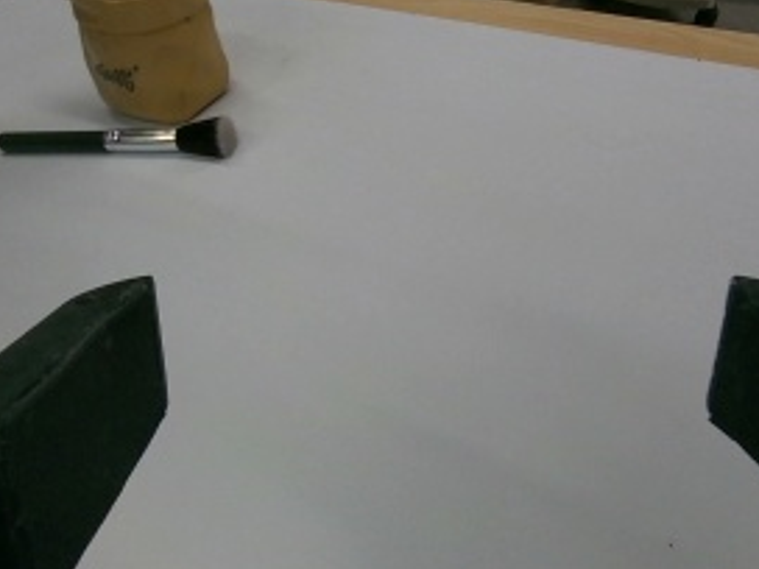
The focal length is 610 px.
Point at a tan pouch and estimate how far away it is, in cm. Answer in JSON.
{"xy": [154, 54], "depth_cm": 33.6}
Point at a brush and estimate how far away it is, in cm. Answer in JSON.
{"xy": [202, 138], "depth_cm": 33.0}
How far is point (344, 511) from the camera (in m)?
0.189
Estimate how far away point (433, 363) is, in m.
0.227
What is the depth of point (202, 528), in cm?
18.9
